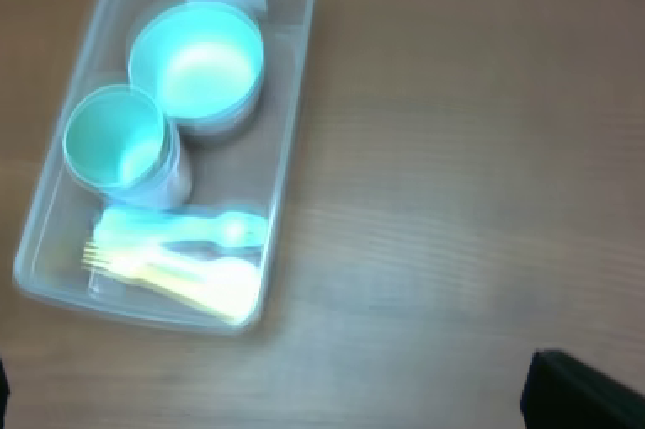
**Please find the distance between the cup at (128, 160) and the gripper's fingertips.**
about 0.374 m

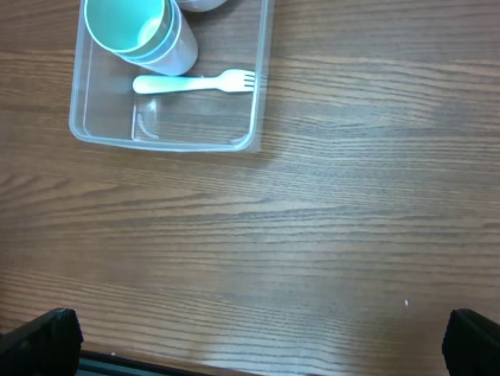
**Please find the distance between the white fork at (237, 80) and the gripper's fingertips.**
about 0.366 m

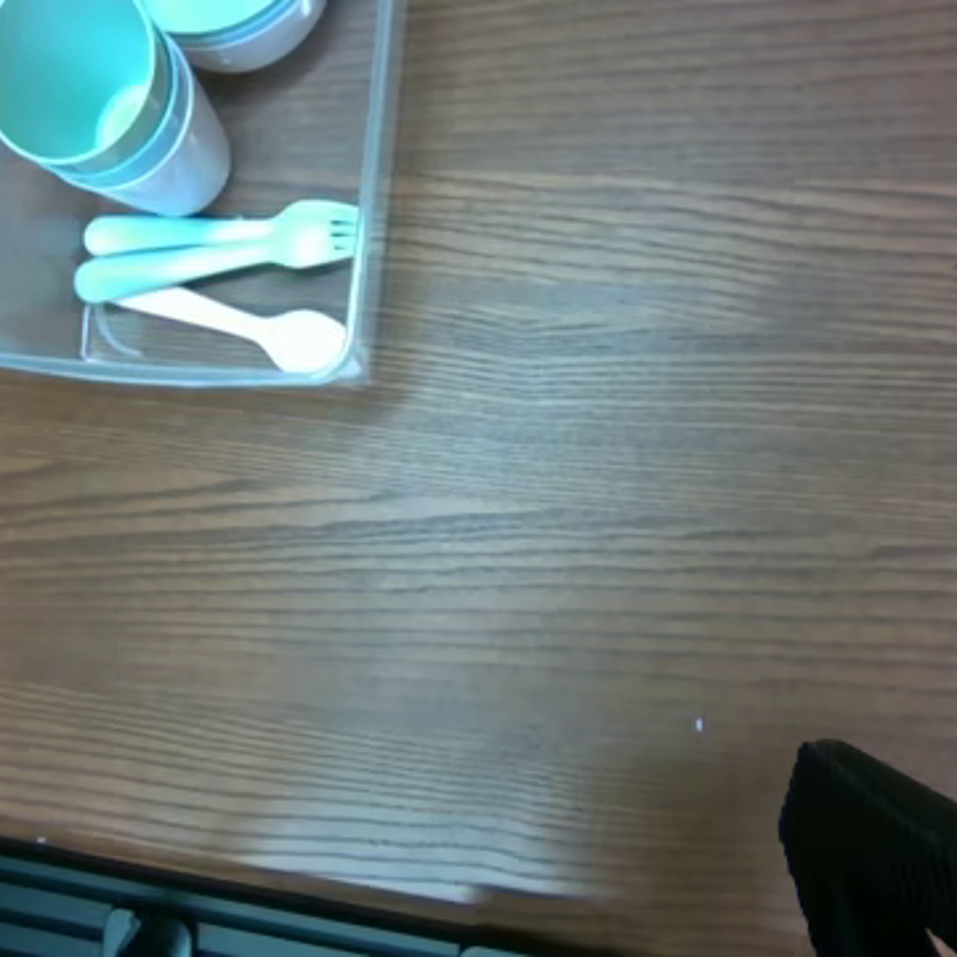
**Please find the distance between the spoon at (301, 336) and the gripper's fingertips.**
about 0.349 m

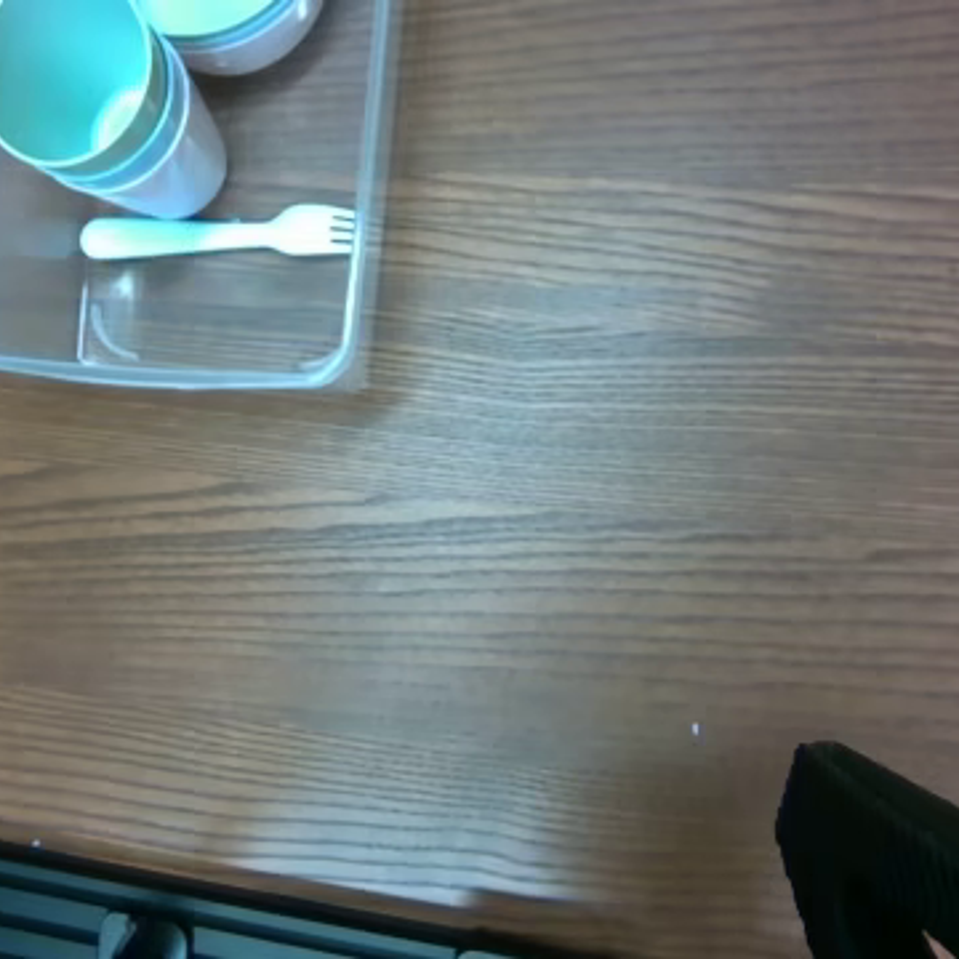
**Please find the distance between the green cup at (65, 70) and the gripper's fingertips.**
about 0.366 m

